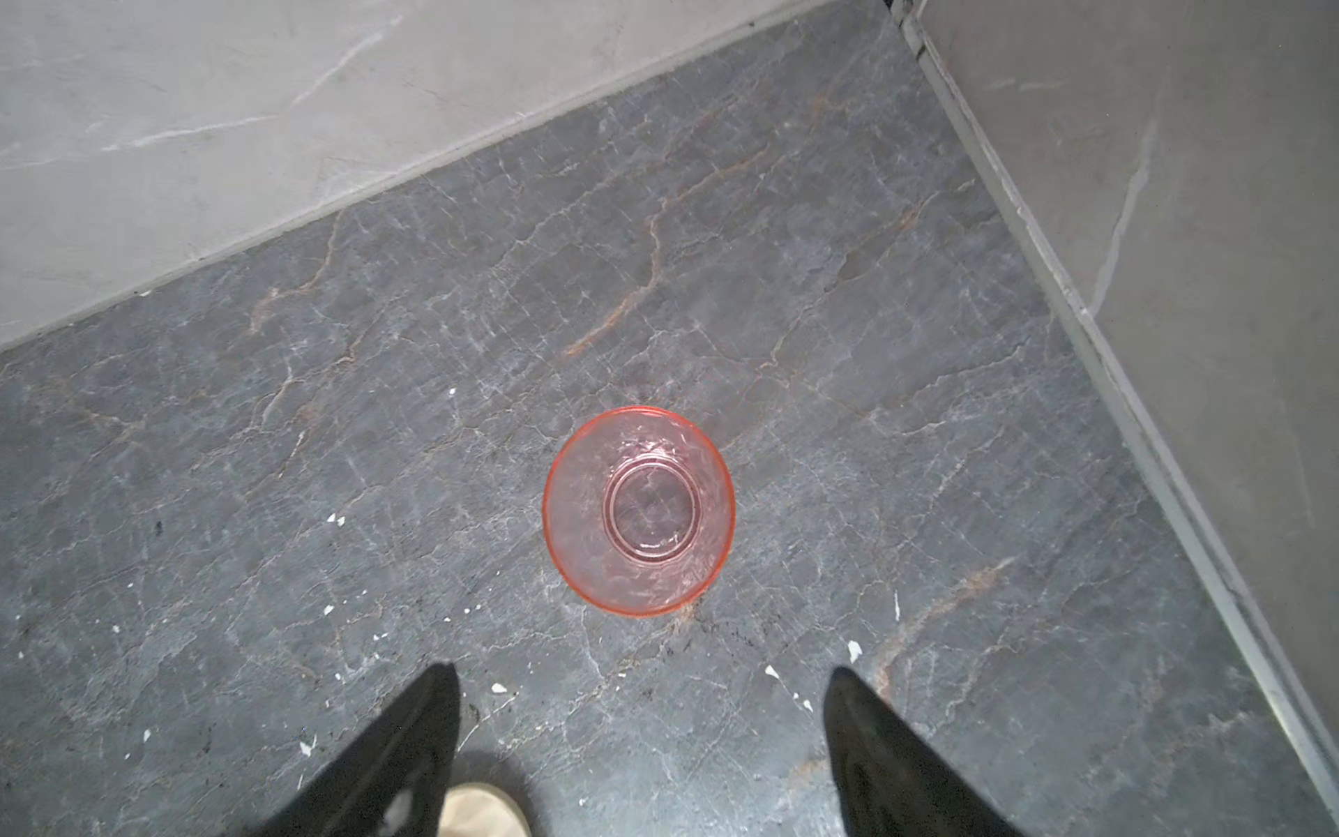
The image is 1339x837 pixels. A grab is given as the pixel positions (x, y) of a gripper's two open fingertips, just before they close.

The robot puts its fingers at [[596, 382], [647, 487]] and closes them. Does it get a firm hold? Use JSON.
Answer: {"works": true}

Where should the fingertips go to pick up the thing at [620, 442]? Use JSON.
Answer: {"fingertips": [[630, 628], [642, 530]]}

